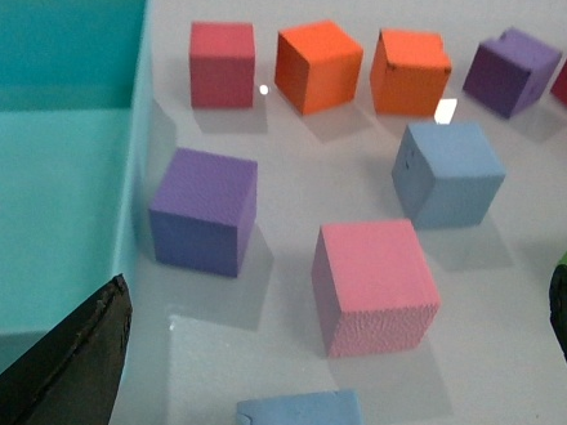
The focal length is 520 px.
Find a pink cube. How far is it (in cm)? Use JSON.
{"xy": [374, 287], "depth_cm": 29.1}
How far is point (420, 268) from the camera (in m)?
0.30
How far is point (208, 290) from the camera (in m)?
0.36
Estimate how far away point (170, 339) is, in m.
0.33
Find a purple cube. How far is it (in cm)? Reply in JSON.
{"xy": [202, 210], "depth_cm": 32.2}
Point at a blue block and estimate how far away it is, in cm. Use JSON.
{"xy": [449, 171], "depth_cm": 36.5}
